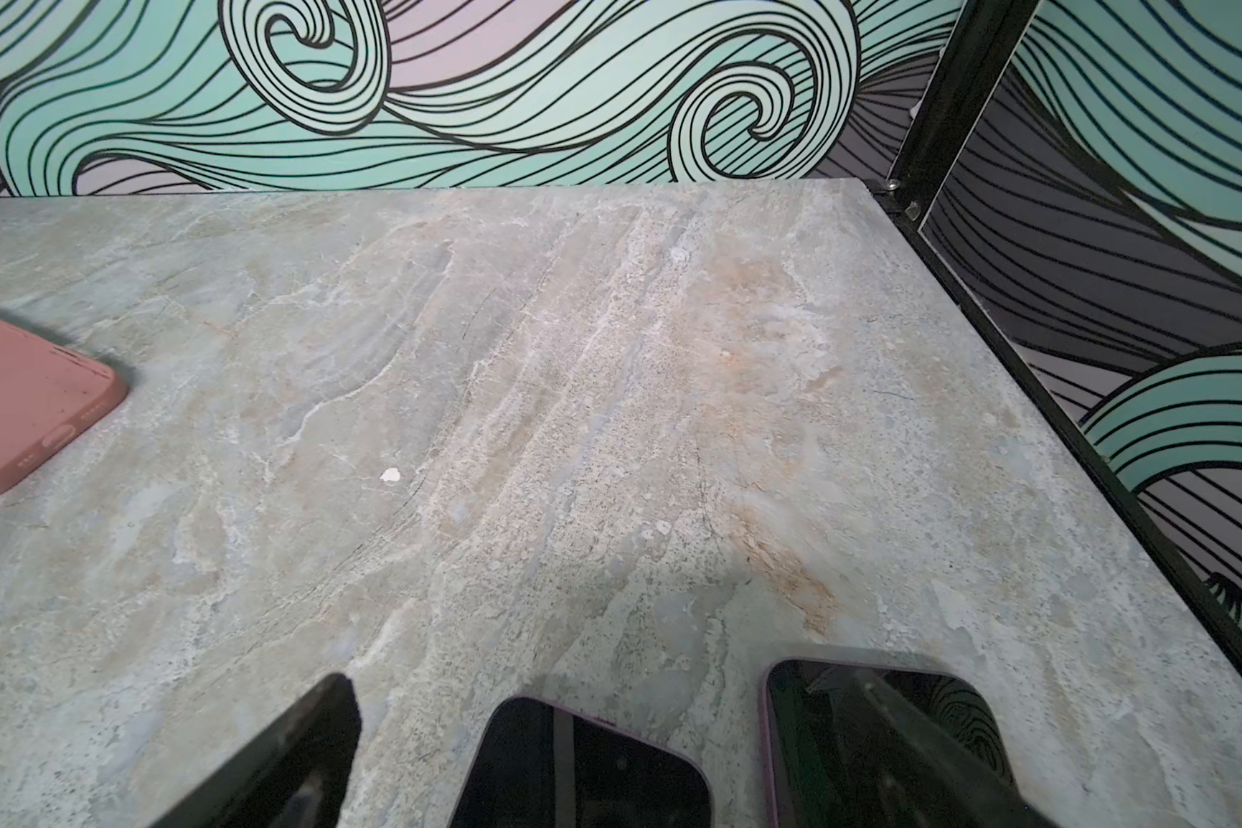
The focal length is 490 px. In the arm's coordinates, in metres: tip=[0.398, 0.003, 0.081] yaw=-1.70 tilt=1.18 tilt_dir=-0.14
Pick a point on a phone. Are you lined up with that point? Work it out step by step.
Phone: at (571, 791)
Spot straight below the gripper: (583, 760)
Gap right in the image ≈ -0.003 m
Gap up in the image ≈ -0.007 m
Image right, in the arm's axes = (cos(yaw), sin(yaw)) = (cos(-1.70), sin(-1.70)) = (-0.129, -0.992)
Image up, in the arm's axes = (-sin(yaw), cos(yaw)) = (0.992, -0.129)
Move = gap right · image right + gap up · image up = -0.003 · (-0.129, -0.992) + (-0.007) · (0.992, -0.129) = (-0.007, 0.004) m
Goal = tip + move = (0.398, 0.003) + (-0.007, 0.004) = (0.391, 0.007) m
Length of the move = √((-0.007)² + 0.004²) = 0.008 m
Lined up (within 0.02 m)? 0.008 < 0.02, so yes
